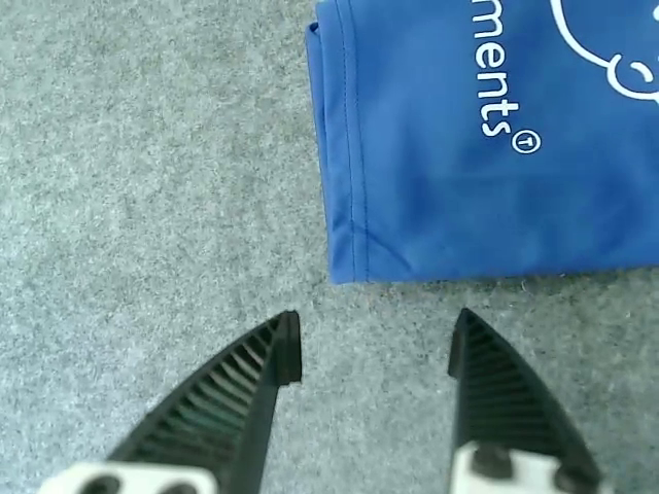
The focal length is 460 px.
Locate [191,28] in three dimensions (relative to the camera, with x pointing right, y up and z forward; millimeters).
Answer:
(-79, 126, 268)

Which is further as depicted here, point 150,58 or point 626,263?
point 150,58

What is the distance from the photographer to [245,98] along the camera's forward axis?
10.21 inches

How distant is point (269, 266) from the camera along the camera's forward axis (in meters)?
0.250

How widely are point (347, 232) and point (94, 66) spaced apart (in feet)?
0.622

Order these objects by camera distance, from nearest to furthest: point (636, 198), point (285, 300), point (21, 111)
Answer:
point (636, 198) < point (285, 300) < point (21, 111)

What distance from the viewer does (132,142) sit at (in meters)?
0.271

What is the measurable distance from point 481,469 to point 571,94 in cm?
18.8

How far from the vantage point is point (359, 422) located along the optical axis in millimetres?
235

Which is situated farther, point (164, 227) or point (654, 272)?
point (164, 227)

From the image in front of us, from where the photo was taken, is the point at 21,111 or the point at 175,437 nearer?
the point at 175,437

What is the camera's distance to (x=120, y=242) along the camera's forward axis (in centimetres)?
26.7

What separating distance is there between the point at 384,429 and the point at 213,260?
12.6 cm

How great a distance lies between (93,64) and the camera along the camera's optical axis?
0.280 metres

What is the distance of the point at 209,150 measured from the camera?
0.261 m

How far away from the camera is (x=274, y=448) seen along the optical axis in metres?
0.242

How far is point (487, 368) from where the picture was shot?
106 mm

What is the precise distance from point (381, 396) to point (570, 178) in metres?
0.136

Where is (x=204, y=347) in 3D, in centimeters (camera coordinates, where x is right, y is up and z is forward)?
(-6.8, -5.4, 25.3)

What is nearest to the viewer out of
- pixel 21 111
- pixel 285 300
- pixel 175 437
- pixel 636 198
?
pixel 175 437

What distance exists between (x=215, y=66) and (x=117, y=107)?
6.4cm

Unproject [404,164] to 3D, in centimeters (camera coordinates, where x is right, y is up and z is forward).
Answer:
(3.5, 3.9, 21.4)

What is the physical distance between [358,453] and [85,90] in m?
0.258
